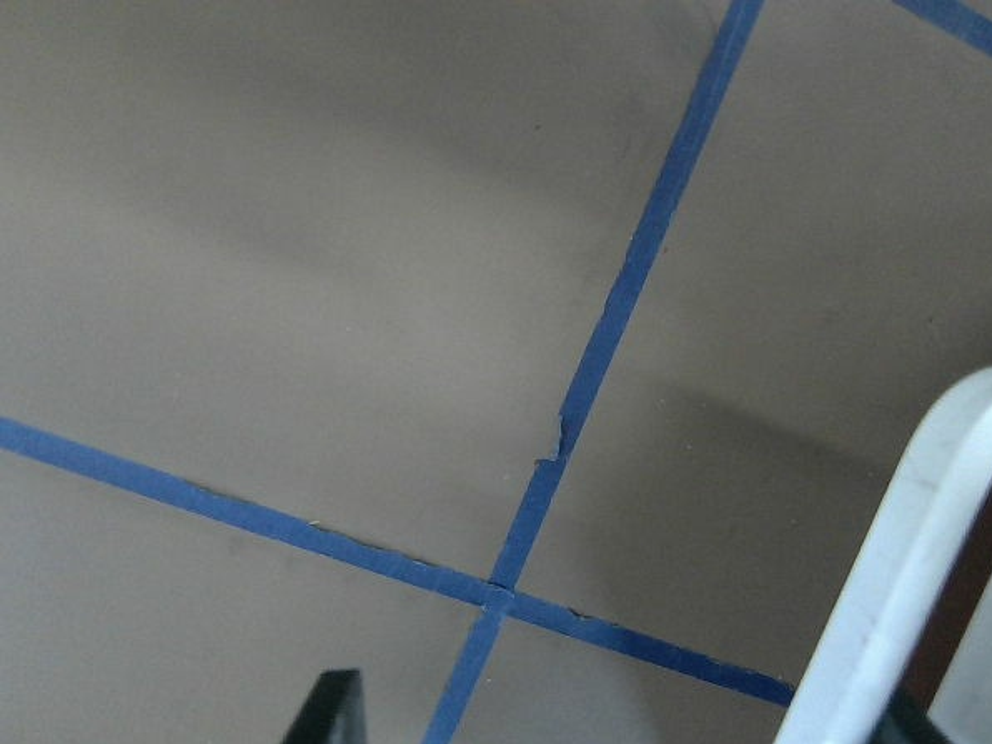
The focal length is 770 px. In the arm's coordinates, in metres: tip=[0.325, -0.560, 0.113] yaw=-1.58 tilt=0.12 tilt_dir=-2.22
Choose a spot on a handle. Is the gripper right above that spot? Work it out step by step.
Handle: pixel (906, 550)
Going straight down, the gripper lands at: (539, 512)
Offset right in the image ≈ 0.056 m
Offset up in the image ≈ 0.033 m, after correcting for the viewing angle (in raw pixels, the point is below the landing spot)
Image right, in the arm's axes = (cos(yaw), sin(yaw)) = (cos(-1.58), sin(-1.58)) = (-0.009, -1.000)
Image up, in the arm's axes = (-sin(yaw), cos(yaw)) = (1.000, -0.009)
Move = offset right × image right + offset up × image up = 0.056 × (-0.009, -1.000) + 0.033 × (1.000, -0.009) = (0.032, -0.056) m
New position = tip + move = (0.325, -0.560) + (0.032, -0.056) = (0.357, -0.616) m
Distance to move = √(0.032² + (-0.056)²) = 0.064 m
Lined up (within 0.02 m)? 0.064 ≥ 0.02, so no
